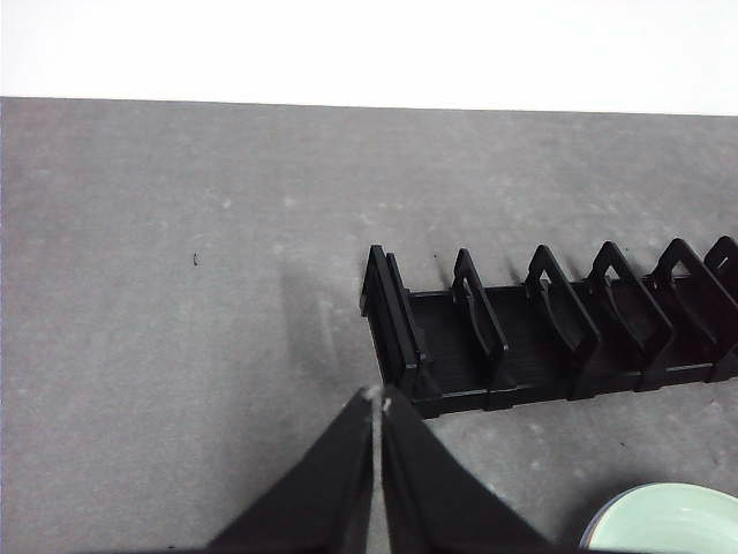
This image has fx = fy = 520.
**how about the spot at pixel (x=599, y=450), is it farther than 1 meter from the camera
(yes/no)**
No.

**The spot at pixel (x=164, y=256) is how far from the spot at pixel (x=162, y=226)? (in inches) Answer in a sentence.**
Between the spot at pixel (x=162, y=226) and the spot at pixel (x=164, y=256), the distance is 1.7 inches.

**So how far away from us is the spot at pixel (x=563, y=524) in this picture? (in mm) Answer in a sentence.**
From the viewpoint of this photo, the spot at pixel (x=563, y=524) is 373 millimeters away.

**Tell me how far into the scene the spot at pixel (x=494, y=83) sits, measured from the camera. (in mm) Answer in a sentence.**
The spot at pixel (x=494, y=83) lies at roughly 754 millimeters from the camera.

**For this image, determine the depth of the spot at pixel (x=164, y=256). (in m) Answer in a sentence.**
From where the picture was taken, the spot at pixel (x=164, y=256) is about 0.491 meters away.

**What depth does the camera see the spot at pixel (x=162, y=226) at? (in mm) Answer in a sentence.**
The depth of the spot at pixel (x=162, y=226) is 517 millimeters.

